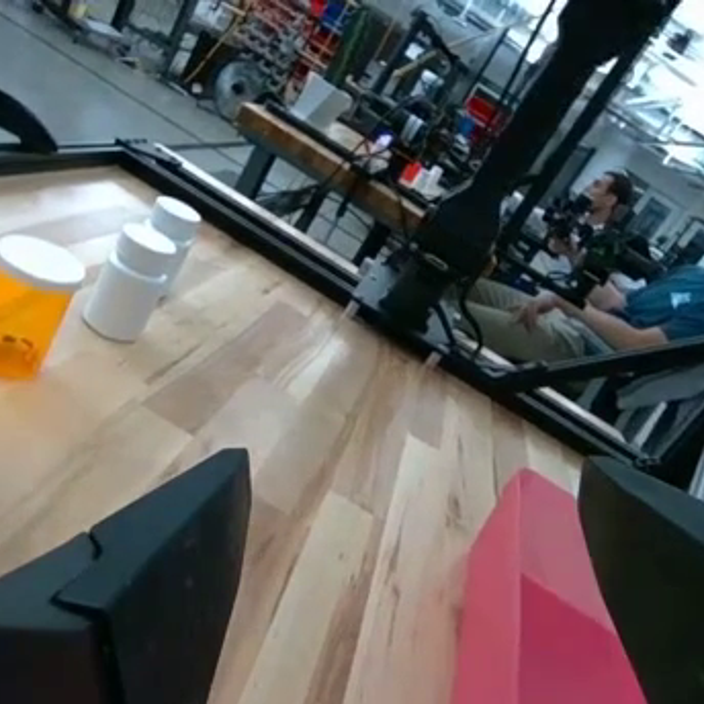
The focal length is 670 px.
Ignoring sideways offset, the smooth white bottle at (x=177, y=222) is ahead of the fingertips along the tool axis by 38.8 cm.
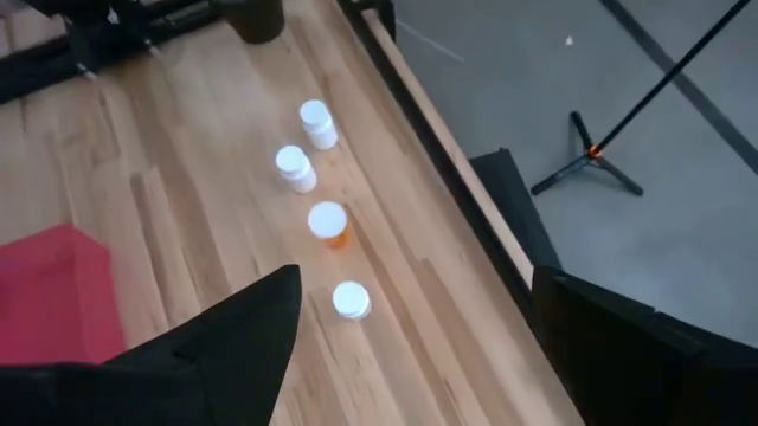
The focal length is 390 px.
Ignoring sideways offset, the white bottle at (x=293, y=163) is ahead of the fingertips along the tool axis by 37.1 cm.
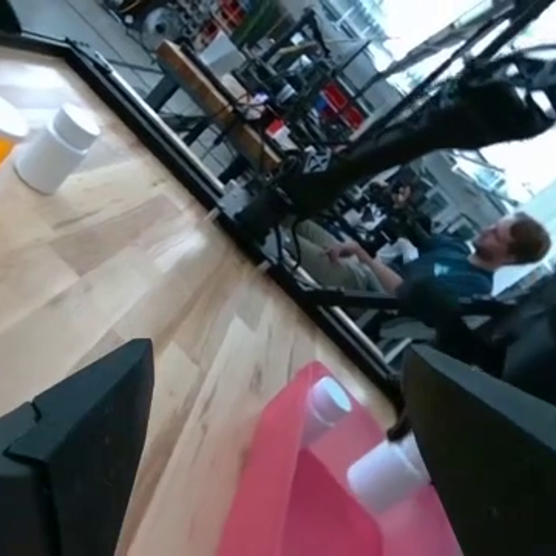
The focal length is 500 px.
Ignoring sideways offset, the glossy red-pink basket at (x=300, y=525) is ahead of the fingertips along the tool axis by 20.2 cm.
